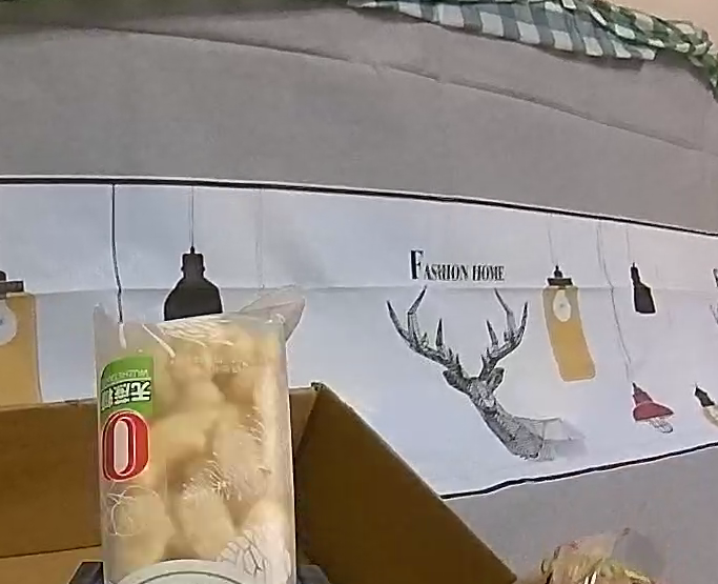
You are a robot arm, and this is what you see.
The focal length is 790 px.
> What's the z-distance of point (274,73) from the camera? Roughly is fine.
27 inches
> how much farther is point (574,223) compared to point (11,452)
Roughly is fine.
22 inches
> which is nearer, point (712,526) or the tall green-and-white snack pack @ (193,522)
the tall green-and-white snack pack @ (193,522)
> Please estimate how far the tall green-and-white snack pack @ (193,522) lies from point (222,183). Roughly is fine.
22 inches
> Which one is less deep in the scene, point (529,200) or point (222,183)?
point (222,183)
